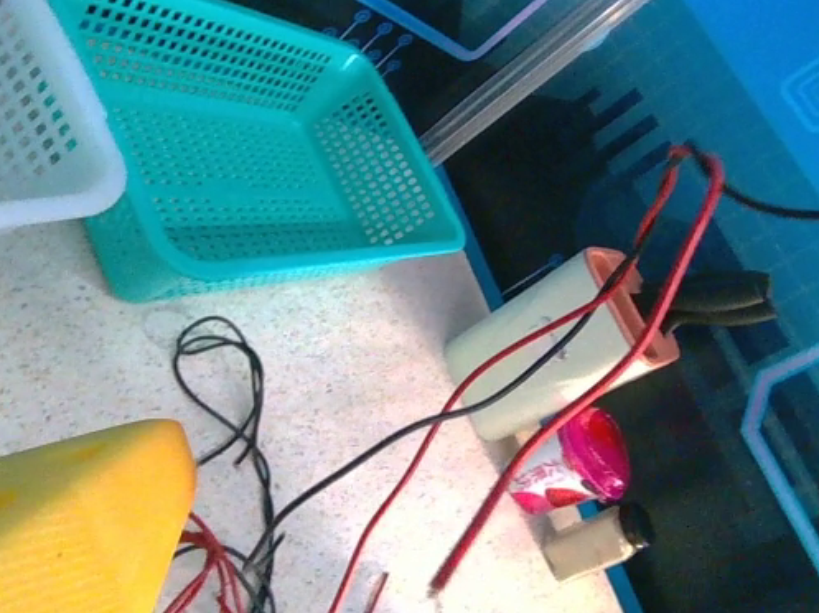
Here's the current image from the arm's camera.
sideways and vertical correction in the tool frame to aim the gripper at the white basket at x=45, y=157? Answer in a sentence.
It's 271 mm left and 62 mm down.

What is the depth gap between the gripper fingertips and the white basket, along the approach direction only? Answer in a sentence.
That'd be 276 mm.

